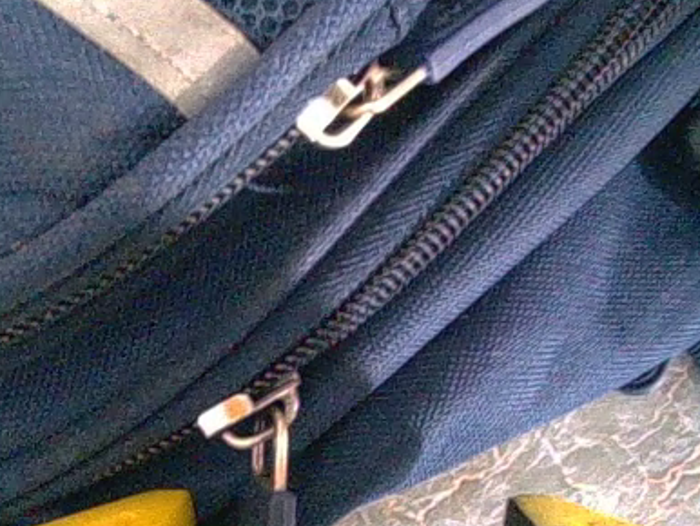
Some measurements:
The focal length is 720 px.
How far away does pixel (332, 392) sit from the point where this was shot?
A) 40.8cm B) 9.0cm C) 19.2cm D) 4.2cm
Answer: B
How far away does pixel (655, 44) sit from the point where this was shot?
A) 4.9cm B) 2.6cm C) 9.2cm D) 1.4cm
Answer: C
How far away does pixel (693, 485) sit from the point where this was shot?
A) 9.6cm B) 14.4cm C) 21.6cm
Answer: B
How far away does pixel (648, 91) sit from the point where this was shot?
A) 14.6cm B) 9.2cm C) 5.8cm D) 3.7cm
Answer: B
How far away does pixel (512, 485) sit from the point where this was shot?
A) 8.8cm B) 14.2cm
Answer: B
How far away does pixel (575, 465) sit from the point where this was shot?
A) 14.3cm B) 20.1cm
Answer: A
